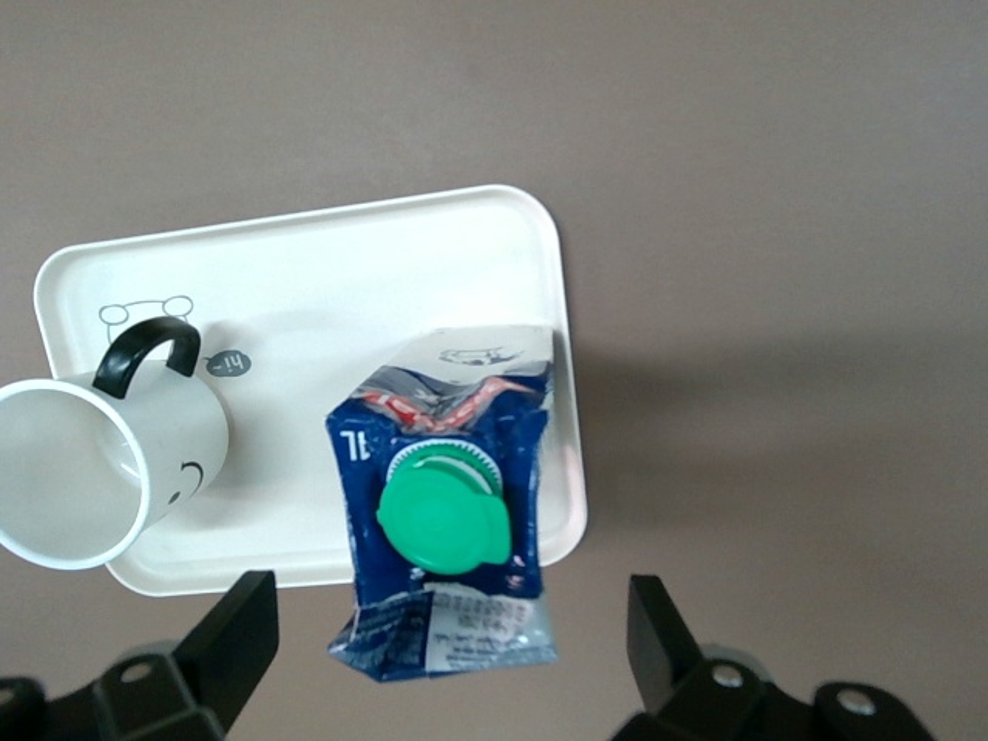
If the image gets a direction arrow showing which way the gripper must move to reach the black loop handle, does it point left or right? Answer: left
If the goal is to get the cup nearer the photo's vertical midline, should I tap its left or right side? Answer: left
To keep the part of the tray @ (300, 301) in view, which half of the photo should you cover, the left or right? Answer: right
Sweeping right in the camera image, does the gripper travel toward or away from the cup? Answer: away from
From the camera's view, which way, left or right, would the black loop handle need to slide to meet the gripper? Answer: right
